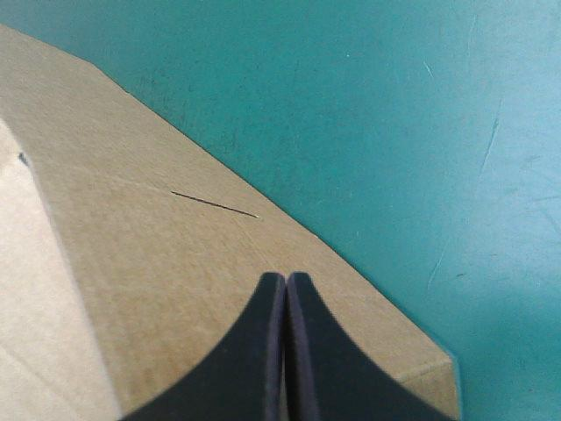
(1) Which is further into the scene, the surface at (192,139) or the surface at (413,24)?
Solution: the surface at (192,139)
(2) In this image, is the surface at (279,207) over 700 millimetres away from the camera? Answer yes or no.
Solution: no
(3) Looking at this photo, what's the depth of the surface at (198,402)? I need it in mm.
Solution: 63 millimetres
